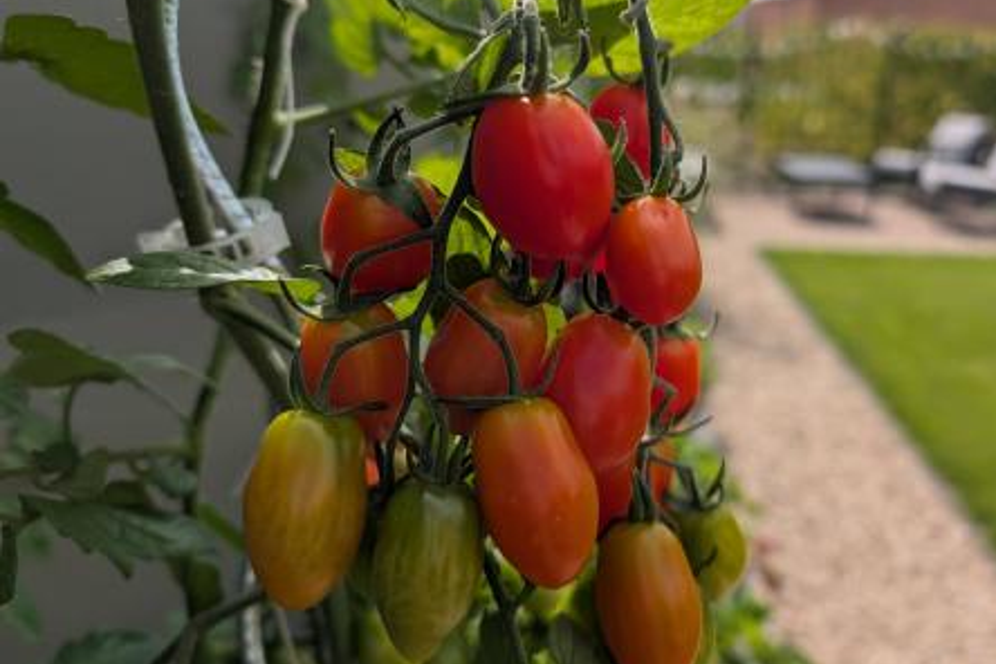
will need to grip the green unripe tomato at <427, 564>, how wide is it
2.3cm.

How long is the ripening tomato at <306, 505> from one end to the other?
4.1cm.

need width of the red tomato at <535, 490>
2.4cm.

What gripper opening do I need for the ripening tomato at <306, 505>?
2.6cm.

